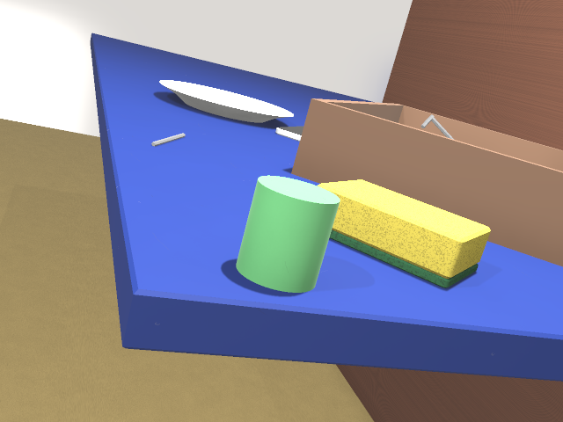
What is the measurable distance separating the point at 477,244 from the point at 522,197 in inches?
5.61

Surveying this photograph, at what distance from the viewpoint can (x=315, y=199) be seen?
310 millimetres

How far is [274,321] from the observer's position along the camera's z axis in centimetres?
29.8

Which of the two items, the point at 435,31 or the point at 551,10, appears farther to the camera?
the point at 435,31

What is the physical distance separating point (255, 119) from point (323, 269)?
54.5cm

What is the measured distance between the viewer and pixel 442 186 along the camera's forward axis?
1.811ft

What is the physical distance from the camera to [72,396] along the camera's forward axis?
5.598 ft

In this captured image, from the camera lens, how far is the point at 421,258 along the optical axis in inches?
15.39

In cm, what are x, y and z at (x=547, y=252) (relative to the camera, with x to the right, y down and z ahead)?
(22.5, 3.5, 52.6)

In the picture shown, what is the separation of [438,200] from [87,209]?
287.4cm

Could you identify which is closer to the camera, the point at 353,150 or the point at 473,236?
the point at 473,236

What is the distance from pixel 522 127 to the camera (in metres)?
1.550

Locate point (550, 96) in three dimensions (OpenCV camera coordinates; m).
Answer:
(0.638, -0.273, 1.476)

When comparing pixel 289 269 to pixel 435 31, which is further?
pixel 435 31

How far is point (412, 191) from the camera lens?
0.563 m

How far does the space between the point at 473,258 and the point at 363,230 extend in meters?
0.077

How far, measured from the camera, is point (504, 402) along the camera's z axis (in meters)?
1.461
